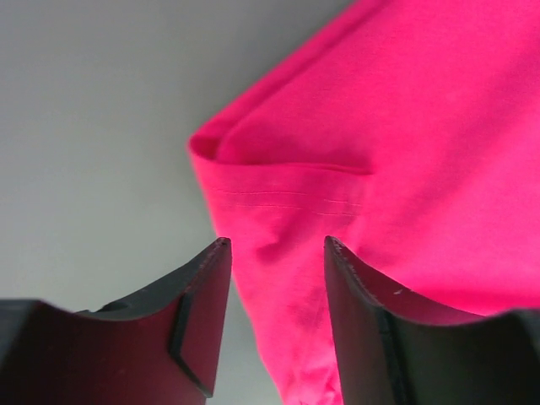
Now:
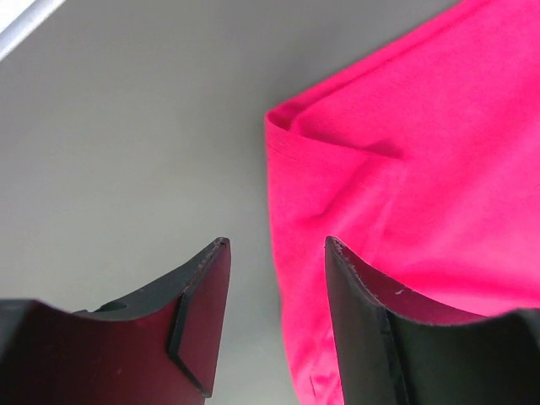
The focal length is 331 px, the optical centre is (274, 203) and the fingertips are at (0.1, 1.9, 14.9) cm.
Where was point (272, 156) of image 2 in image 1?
[206, 190]
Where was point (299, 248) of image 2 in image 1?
[260, 280]
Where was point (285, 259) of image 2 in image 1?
[249, 290]
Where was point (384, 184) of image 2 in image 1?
[352, 199]
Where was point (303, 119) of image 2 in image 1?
[234, 137]
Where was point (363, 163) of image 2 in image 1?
[318, 179]
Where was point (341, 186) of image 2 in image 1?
[296, 209]
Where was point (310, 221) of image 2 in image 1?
[268, 251]
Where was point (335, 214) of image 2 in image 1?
[295, 241]
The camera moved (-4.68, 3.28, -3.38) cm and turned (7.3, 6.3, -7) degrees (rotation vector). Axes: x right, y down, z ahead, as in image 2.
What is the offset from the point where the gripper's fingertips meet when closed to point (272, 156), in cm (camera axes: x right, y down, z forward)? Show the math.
Same point in image 1: (206, 190)
Lens distortion: small
With the camera's turn undone = (206, 190) rotated by (-7.3, -6.3, 7) degrees = (167, 222)
Disparity in x = 167 - 272 = -105 px
Pixels from centre = 167 - 274 = -107 px
Depth = (focal length * move right - pixels from centre * move ahead) / disparity = (331 * (-4.68) - (-107) * (-3.38)) / (-105) = (-1549.08 - 361.66) / (-105) = -1910.74 / (-105) = 18.2 cm
Right of the camera = (x - centre x) * depth / focal length = (272 - 274) * 18.2 / 331 = -0.1 cm
Down from the camera = (y - centre y) * depth / focal length = (156 - 203) * 18.2 / 331 = -2.6 cm
Offset = (right, down, depth) - fingertips = (-0.1, -2.6, 18.2) - (0.1, 1.9, 14.9) = (-0.2, -4.5, 3.3) cm
Would closing now pinch that exact spot? no
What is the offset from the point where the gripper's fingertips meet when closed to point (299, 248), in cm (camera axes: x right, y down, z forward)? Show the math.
Same point in image 1: (260, 280)
Lens distortion: small
With the camera's turn undone = (260, 280) rotated by (-7.3, -6.3, 7) degrees = (210, 323)
Disparity in x = 210 - 299 = -89 px
Pixels from centre = 210 - 274 = -64 px
Depth = (focal length * move right - pixels from centre * move ahead) / disparity = (331 * (-4.68) - (-64) * (-3.38)) / (-89) = (-1549.08 - 216.32) / (-89) = -1765.4 / (-89) = 19.8 cm
Right of the camera = (x - centre x) * depth / focal length = (299 - 274) * 19.8 / 331 = 1.5 cm
Down from the camera = (y - centre y) * depth / focal length = (248 - 203) * 19.8 / 331 = 2.7 cm
Offset = (right, down, depth) - fingertips = (1.5, 2.7, 19.8) - (0.1, 1.9, 14.9) = (1.4, 0.8, 4.9) cm
Would closing now pinch that exact spot? no
